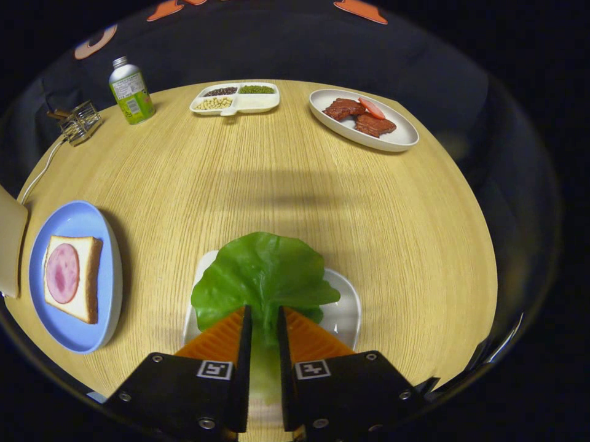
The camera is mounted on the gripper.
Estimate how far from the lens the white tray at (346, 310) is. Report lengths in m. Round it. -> 0.15m
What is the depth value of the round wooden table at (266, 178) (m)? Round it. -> 0.21m
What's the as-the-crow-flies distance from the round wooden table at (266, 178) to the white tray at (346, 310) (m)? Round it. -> 0.17m
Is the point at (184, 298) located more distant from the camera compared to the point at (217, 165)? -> no
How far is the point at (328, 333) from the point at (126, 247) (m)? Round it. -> 0.20m
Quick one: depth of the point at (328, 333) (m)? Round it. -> 0.10m
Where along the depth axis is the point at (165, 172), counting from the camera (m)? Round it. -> 0.20m
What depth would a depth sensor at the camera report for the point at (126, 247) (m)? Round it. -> 0.15m
